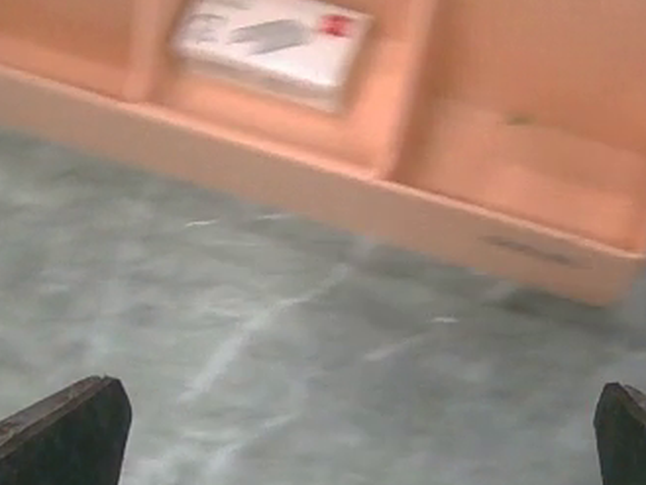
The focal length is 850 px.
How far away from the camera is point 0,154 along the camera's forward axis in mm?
312

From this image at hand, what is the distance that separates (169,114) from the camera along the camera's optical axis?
266 millimetres

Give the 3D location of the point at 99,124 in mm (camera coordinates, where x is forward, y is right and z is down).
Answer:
(286, -72, -38)

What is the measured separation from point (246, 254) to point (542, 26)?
121mm

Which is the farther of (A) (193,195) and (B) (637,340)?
(A) (193,195)

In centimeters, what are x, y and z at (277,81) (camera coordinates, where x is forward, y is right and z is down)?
(27.5, -1.4, -5.1)

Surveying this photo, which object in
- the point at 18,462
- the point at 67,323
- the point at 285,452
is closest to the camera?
the point at 18,462

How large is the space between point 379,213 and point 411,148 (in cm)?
3.4

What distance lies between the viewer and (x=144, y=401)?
10.77 inches

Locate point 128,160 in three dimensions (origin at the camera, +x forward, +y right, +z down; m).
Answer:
(0.305, -0.067, -0.028)

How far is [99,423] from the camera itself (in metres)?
0.14

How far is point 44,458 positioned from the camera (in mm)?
119

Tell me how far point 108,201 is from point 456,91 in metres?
0.13

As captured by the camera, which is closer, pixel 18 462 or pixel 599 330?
pixel 18 462

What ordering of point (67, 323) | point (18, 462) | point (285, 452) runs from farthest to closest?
point (67, 323) > point (285, 452) > point (18, 462)

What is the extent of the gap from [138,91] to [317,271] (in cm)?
8.1

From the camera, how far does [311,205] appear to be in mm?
285

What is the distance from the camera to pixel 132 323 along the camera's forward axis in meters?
0.28

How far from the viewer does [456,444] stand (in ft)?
0.86

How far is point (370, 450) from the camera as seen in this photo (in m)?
0.26

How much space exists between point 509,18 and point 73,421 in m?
0.19

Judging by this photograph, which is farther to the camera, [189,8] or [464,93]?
[464,93]

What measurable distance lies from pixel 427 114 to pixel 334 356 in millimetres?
95
